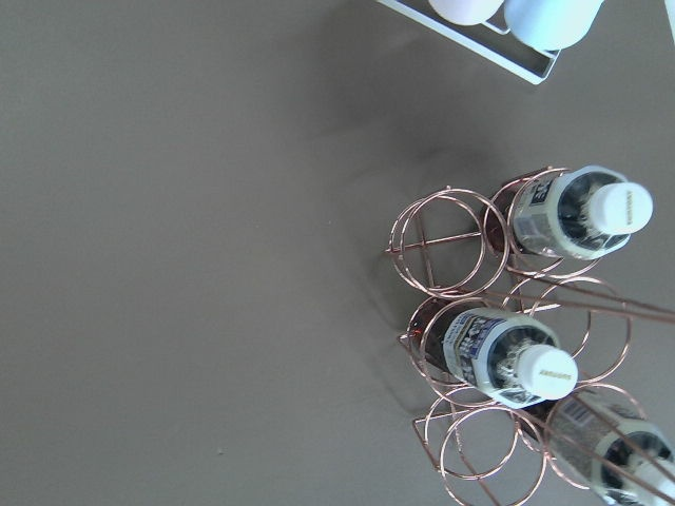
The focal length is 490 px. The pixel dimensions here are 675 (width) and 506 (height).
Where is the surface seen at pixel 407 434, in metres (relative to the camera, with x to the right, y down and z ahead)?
(0.068, 0.176, 0.481)

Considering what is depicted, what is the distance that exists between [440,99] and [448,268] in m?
0.164

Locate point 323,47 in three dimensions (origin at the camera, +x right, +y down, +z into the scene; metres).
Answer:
(-0.014, -0.199, 0.470)

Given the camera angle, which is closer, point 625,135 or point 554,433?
point 554,433

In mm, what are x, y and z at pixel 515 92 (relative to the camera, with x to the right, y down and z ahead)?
(173, -160, 478)

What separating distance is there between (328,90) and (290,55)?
0.160 ft

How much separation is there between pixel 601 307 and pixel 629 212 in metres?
0.194

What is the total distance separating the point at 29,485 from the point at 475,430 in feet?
1.422

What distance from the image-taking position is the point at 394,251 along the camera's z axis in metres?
0.477

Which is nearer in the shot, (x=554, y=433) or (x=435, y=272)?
(x=554, y=433)

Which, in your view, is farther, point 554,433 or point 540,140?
point 540,140

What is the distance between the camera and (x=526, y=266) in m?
0.482

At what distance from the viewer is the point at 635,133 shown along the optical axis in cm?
48.4

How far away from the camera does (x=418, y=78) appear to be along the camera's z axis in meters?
0.474

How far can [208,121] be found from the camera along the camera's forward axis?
46.7 cm

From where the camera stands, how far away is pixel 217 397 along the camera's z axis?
472 mm

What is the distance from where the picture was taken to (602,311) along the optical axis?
486 millimetres

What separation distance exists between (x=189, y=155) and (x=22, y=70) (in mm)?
174

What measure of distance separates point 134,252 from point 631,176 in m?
0.490

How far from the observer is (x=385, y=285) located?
477mm

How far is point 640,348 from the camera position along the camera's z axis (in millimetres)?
489
